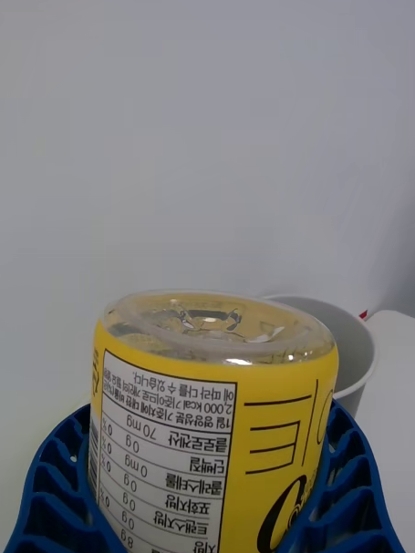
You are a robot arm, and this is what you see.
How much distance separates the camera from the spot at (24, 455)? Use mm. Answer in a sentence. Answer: It's roughly 399 millimeters from the lens.
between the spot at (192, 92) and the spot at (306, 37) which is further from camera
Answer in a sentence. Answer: It would be the spot at (306, 37).
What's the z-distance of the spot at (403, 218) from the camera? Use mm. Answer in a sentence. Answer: It's roughly 808 millimeters from the lens.
